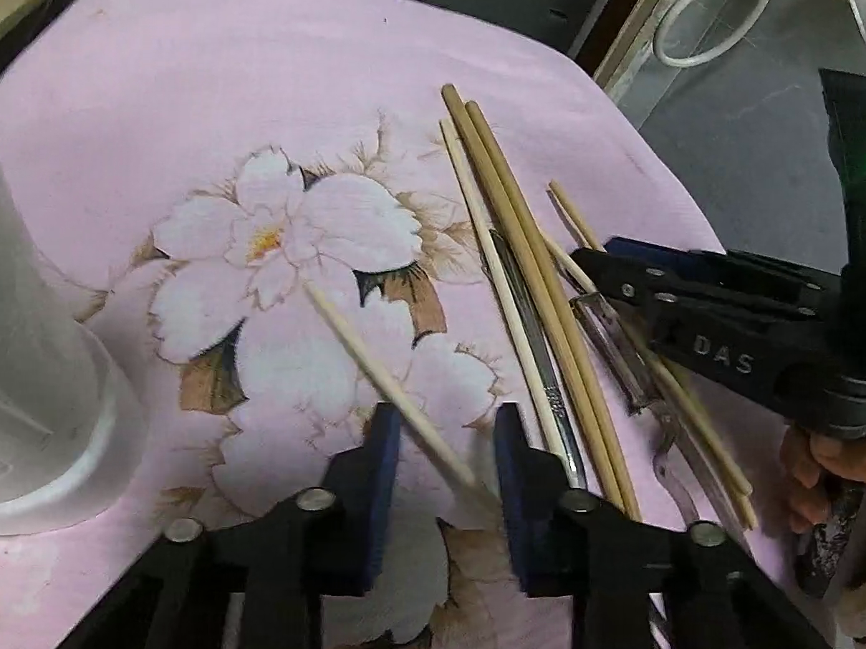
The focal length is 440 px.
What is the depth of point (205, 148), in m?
0.157
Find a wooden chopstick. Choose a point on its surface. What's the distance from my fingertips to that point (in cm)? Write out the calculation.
Where the fingertips would meet: pixel (441, 419), depth ≈ 13.1 cm
Wooden chopstick: pixel (433, 446), depth ≈ 12.6 cm
Ahead = object depth - fingertip depth = 12.6 - 13.1 = -0.5 cm
Right of the fingertips ≈ -0.2 cm
Down from the fingertips ≈ 0.7 cm
Total distance = sqrt(ahead^2 + right^2 + down^2) = sqrt((-0.5)^2 + (-0.2)^2 + 0.7^2) = 0.9 cm
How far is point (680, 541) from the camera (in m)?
0.064
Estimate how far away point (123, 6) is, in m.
0.194
